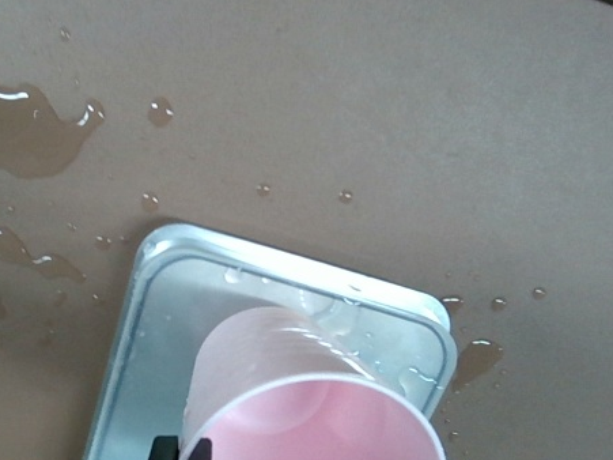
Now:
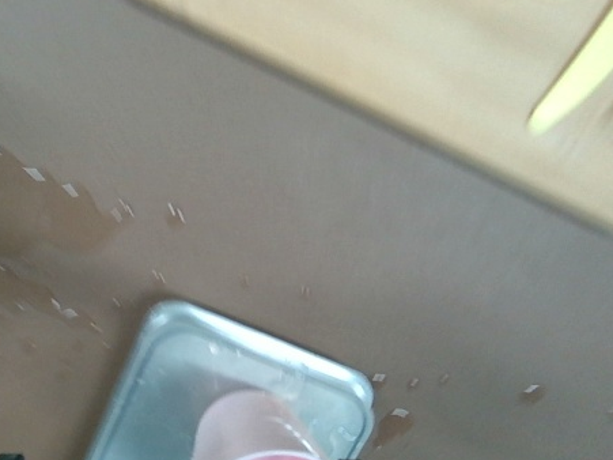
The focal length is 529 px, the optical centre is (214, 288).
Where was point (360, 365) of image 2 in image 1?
[428, 286]
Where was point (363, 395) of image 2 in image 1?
[437, 322]
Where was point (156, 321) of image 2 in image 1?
[152, 253]
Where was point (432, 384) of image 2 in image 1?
[524, 301]
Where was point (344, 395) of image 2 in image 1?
[412, 324]
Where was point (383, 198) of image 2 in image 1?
[440, 50]
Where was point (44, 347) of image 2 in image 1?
[17, 308]
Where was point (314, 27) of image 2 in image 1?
out of view
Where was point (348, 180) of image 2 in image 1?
[390, 31]
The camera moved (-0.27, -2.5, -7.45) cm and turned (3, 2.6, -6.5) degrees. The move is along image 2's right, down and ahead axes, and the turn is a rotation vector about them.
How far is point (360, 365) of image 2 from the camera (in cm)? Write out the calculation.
Match in image 1: (428, 286)
Lens distortion: small
Corrected for the turn = (428, 286) rotated by (-3, -2.6, 6.5) degrees = (398, 336)
Disparity in x = 398 - 360 = 38 px
Pixels from centre = 398 - 214 = 184 px
Depth = (focal length * move right - pixels from centre * move ahead) / disparity = (529 * (-0.27) - 184 * (-7.45)) / 38 = (-142.83 - (-1370.8)) / 38 = 1227.97 / 38 = 32.3 cm
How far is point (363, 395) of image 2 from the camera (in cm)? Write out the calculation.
Match in image 1: (437, 322)
Lens distortion: small
Corrected for the turn = (437, 322) rotated by (-3, -2.6, 6.5) degrees = (404, 372)
Disparity in x = 404 - 363 = 41 px
Pixels from centre = 404 - 214 = 190 px
Depth = (focal length * move right - pixels from centre * move ahead) / disparity = (529 * (-0.27) - 190 * (-7.45)) / 41 = (-142.83 - (-1415.5)) / 41 = 1272.67 / 41 = 31.0 cm
